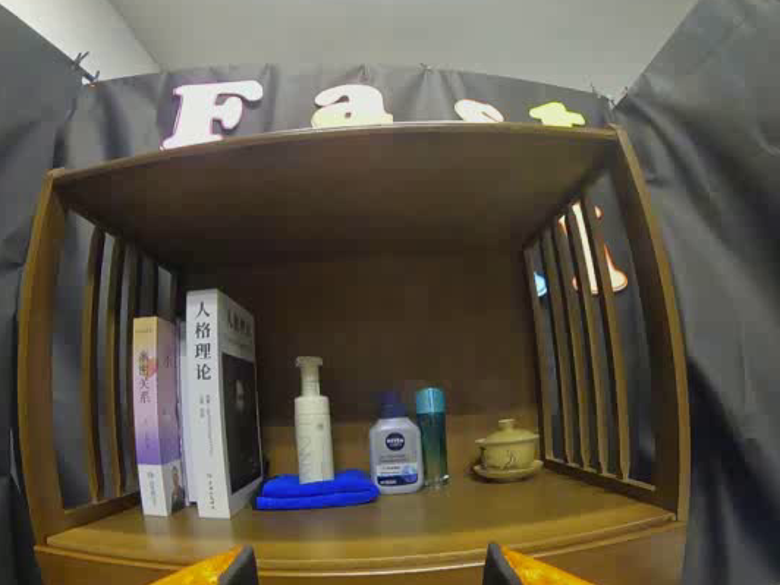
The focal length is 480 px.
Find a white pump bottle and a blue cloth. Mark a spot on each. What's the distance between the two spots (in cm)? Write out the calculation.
White pump bottle: pixel (307, 408), depth ≈ 57.1 cm
Blue cloth: pixel (346, 488), depth ≈ 50.9 cm
Offset in the image plane ≈ 10.9 cm
Depth offset = 57.1 - 50.9 = 6.2 cm
Distance = sqrt(offset in the image plane^2 + depth offset^2) = sqrt(10.9^2 + 6.2^2) = 12.5 cm
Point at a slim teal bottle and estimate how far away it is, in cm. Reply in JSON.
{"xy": [431, 400], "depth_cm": 58.3}
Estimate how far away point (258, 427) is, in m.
0.660
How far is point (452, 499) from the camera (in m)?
0.507
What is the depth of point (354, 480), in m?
0.516
